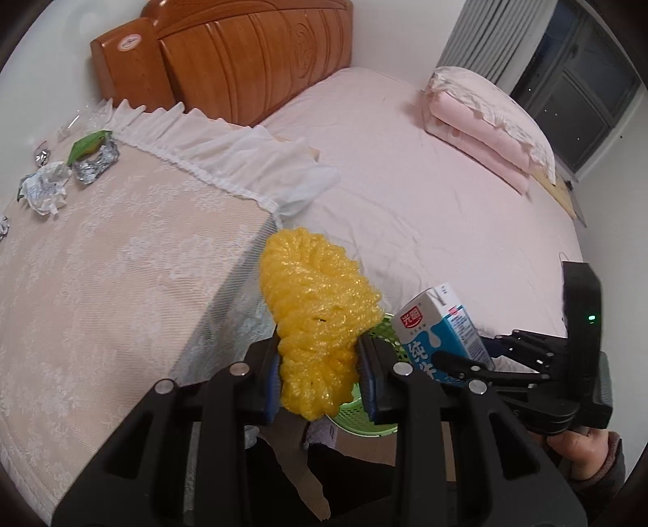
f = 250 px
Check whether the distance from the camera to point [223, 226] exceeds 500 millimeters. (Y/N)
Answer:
N
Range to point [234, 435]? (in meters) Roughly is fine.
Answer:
0.05 meters
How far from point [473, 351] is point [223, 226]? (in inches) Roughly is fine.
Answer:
10 inches
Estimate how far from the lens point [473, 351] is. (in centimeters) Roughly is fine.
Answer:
18 centimeters
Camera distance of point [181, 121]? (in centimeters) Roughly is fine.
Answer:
28 centimeters
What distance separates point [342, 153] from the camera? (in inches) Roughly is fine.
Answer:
30 inches
